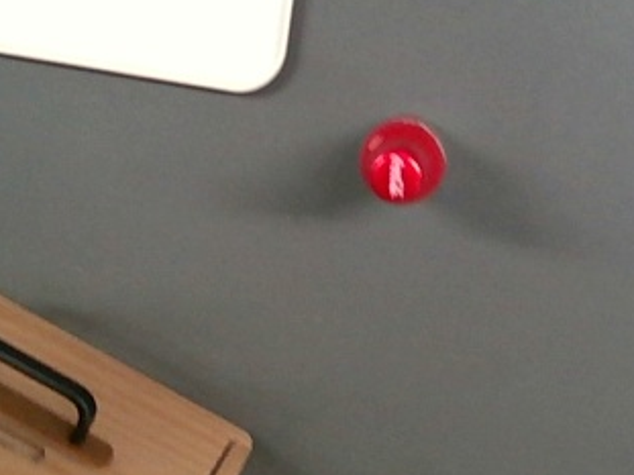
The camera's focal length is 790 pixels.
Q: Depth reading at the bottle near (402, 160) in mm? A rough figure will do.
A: 397
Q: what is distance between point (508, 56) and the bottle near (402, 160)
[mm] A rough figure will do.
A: 206
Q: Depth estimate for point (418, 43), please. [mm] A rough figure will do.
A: 561
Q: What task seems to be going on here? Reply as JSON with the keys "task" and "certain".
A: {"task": "possibly approaching or looking over items on a table from above", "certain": false}
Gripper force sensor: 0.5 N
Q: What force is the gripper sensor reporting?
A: The gripper force sensor reports 0.5 N.
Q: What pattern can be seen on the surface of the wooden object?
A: It has a fine, streaky wood grain.
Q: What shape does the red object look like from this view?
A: Round, like a circle
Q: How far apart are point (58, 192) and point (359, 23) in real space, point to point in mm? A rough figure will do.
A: 260
